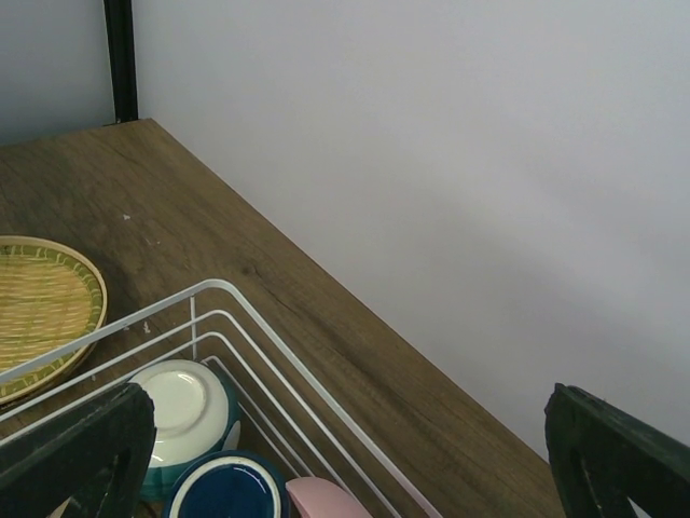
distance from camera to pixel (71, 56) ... 0.65 m
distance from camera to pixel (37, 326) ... 0.40 m
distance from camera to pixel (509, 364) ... 0.46 m
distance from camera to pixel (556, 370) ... 0.43 m
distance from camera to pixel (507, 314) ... 0.44 m
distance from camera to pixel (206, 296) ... 0.51 m
